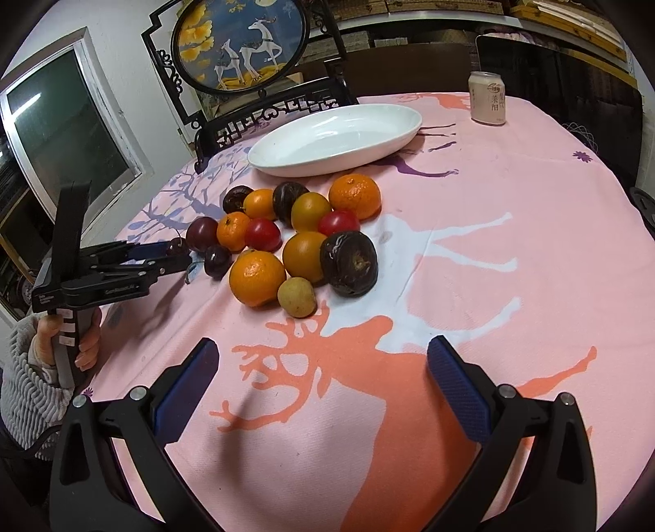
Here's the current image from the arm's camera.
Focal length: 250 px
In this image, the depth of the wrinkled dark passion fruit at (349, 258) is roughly 6 inches.
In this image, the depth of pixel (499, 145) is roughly 10 inches.
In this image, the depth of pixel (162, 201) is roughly 18 inches.
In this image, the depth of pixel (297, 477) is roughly 4 inches.
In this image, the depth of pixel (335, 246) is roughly 6 inches.
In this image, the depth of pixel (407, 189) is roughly 9 inches.
